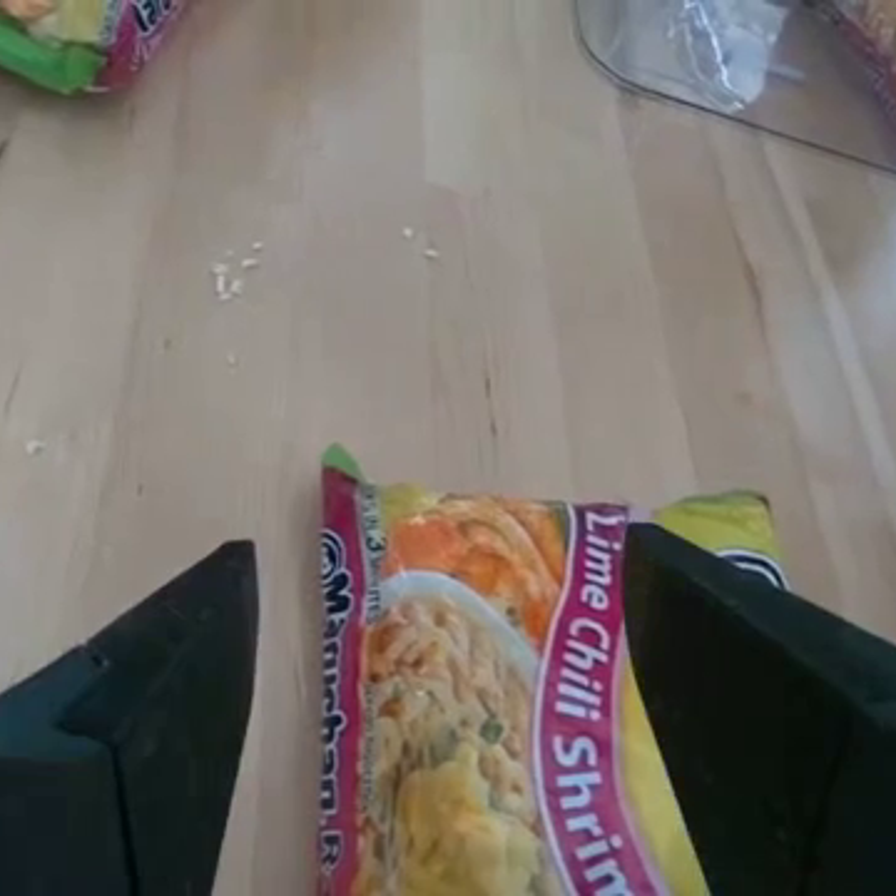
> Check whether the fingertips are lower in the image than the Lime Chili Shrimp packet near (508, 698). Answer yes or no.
no
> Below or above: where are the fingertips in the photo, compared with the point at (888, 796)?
above
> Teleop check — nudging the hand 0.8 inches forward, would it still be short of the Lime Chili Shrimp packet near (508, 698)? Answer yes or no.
yes
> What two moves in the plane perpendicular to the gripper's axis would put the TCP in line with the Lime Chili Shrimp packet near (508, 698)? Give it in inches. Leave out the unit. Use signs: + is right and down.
(+0.9, +1.9)
